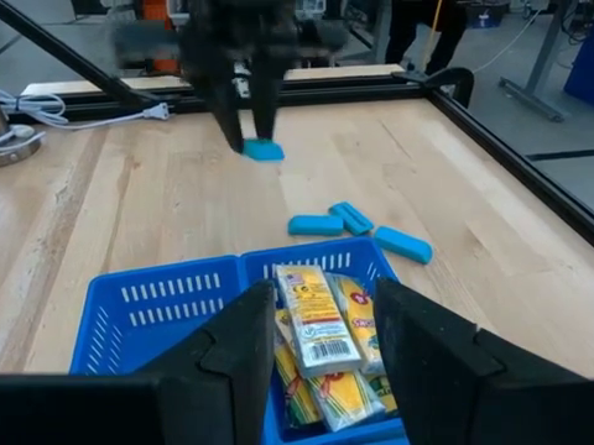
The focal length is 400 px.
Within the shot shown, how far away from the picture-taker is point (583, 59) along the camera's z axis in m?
2.96

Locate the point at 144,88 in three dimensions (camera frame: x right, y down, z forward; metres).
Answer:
(-0.273, -0.240, 0.702)

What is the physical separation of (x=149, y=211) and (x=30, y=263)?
12.9 centimetres

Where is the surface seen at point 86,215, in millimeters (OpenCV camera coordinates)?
(-243, -8, 448)

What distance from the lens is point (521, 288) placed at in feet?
1.22

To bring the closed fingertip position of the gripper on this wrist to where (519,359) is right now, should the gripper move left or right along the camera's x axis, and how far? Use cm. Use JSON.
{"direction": "right", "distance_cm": 2.8}

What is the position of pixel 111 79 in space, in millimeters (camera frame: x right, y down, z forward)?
(-293, -226, 618)

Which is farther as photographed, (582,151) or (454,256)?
(582,151)

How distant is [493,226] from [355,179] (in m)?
0.17

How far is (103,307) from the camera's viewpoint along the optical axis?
0.30m

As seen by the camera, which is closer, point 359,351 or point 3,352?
point 359,351

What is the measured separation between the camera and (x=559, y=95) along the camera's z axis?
3.09 meters

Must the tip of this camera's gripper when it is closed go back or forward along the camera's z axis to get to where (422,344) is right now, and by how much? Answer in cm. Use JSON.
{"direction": "back", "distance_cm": 3.3}

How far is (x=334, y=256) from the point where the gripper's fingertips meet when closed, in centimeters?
22.8

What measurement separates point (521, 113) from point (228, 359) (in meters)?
3.28

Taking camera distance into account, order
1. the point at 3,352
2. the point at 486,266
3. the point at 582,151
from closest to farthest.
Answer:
the point at 3,352
the point at 486,266
the point at 582,151

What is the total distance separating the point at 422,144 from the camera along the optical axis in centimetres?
59.8

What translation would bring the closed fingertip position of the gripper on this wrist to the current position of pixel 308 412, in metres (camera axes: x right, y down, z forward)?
(0.000, 0.102, 0.145)

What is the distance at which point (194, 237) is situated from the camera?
16.62 inches

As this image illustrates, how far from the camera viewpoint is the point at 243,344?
2.64 inches

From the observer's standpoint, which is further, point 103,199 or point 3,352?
point 103,199

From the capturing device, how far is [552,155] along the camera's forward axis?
2.33 meters

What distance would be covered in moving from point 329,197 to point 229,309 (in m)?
0.41

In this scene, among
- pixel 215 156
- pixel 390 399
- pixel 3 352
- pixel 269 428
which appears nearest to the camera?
pixel 269 428

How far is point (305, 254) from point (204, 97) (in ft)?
0.49

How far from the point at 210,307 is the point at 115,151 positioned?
1.131 feet

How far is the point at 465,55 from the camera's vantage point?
11.880ft
